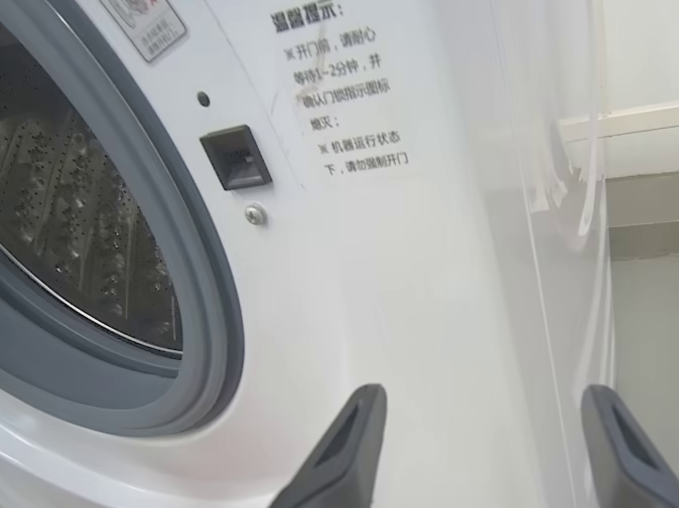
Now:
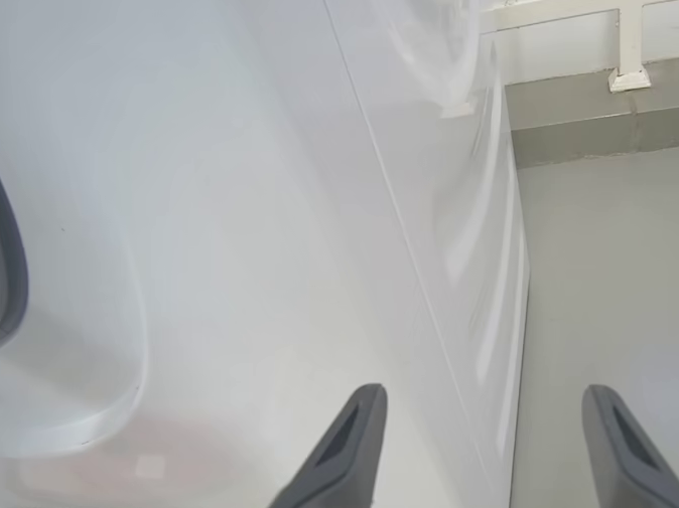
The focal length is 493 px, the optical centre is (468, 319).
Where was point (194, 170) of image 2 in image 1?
[434, 348]
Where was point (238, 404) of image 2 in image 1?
[403, 507]
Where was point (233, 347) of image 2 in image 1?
[416, 465]
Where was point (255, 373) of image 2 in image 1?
[428, 486]
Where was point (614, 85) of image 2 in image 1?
out of view
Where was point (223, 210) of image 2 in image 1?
[446, 374]
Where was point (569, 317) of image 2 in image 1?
[659, 417]
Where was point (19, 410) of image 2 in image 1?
[193, 481]
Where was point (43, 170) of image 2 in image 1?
[295, 321]
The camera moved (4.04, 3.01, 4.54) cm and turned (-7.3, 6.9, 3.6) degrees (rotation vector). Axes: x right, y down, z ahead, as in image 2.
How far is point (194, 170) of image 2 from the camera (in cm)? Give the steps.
Match in image 1: (434, 348)
Lens distortion: small
Corrected for the turn = (434, 348) rotated by (7.3, -6.9, -3.6) degrees = (373, 289)
Shift in x = 373 - 194 = 179 px
Pixels from centre = 373 - 468 = -95 px
Depth = (focal length · move right - pixels from centre · move ahead) / shift = (493 · 4.04 - (-95) · 4.54) / 179 = (1991.72 - (-431.3)) / 179 = 2423.02 / 179 = 13.5 cm
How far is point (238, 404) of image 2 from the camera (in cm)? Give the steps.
Match in image 1: (403, 507)
Lens distortion: small
Corrected for the turn = (403, 507) rotated by (7.3, -6.9, -3.6) degrees = (355, 447)
Shift in x = 355 - 238 = 117 px
Pixels from centre = 355 - 468 = -113 px
Depth = (focal length · move right - pixels from centre · move ahead) / shift = (493 · 4.04 - (-113) · 4.54) / 117 = (1991.72 - (-513.02)) / 117 = 2504.74 / 117 = 21.4 cm
